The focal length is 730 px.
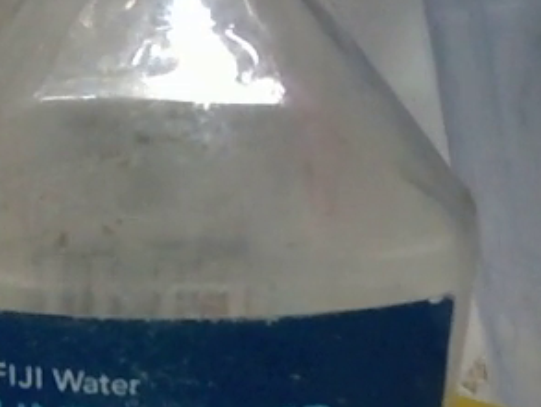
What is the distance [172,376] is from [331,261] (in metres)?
0.016

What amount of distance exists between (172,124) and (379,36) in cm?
5.5

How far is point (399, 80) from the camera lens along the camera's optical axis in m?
0.109

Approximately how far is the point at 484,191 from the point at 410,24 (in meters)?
0.029

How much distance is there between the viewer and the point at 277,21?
0.222ft

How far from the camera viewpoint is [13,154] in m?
0.061

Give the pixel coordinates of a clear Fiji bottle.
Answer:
(189,241)

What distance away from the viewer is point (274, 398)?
5.7cm

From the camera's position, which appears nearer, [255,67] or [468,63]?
[255,67]

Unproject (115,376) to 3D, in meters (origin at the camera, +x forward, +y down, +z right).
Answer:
(0.055, 0.013, -0.012)

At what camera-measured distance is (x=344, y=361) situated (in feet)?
0.192

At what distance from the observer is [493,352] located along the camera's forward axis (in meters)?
0.125

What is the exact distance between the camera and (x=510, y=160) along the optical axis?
0.381 ft

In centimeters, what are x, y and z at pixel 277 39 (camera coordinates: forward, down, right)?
(6.7, -1.5, 0.1)

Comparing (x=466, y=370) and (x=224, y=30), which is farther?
(x=466, y=370)

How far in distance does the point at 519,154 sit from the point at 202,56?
0.069 metres

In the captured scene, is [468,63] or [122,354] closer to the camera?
[122,354]

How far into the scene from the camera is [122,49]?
63 millimetres
